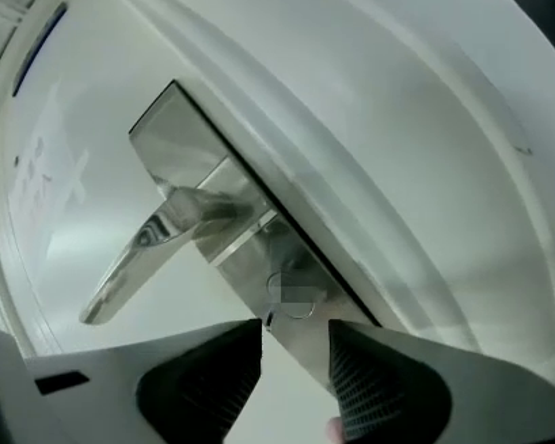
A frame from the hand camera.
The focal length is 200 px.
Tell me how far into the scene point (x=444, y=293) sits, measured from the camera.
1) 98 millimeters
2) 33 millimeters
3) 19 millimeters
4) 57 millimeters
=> 1)
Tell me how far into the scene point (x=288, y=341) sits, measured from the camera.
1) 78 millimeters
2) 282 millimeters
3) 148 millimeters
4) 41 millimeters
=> 3)
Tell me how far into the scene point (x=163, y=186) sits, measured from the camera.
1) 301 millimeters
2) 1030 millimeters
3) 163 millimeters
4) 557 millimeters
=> 3)
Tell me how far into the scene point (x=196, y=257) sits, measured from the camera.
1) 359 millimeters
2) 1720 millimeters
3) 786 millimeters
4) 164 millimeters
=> 4)
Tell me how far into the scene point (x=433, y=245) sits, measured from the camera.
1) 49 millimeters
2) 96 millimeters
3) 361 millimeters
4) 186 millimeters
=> 2)
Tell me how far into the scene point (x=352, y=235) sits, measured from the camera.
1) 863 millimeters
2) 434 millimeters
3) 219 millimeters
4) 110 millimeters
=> 4)
